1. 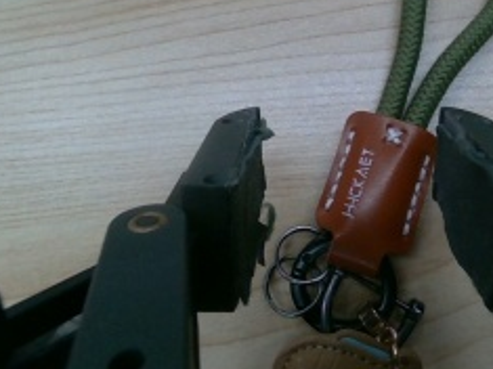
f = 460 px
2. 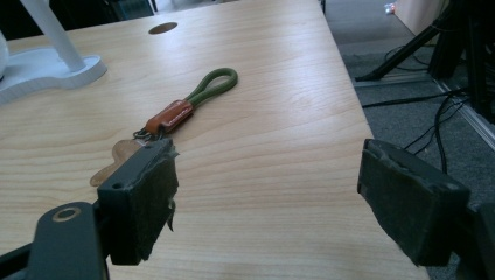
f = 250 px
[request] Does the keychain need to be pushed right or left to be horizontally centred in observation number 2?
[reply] right
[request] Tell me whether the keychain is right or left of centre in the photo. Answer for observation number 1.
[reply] right
